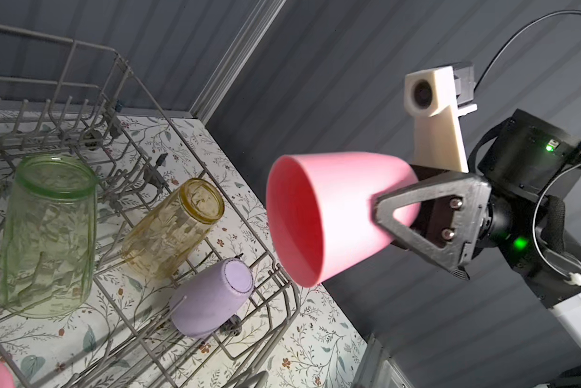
Suppose the lilac cup at 209,297 and the pink cup at 322,189 were aligned directly in front of the lens, one behind the other. Which would hide the other, the pink cup at 322,189 or the lilac cup at 209,297?
=> The pink cup
If the pink cup at 322,189 tows the lilac cup at 209,297 behind it, which way is the pair heading in the image, right or left?
=> Right
If you sort the lilac cup at 209,297 and the pink cup at 322,189 by negative x ascending, which is at index 0, the pink cup at 322,189 or the lilac cup at 209,297?
=> The pink cup
Would a student be correct in claiming the camera is closer to the lilac cup at 209,297 than to the pink cup at 322,189?
=> No
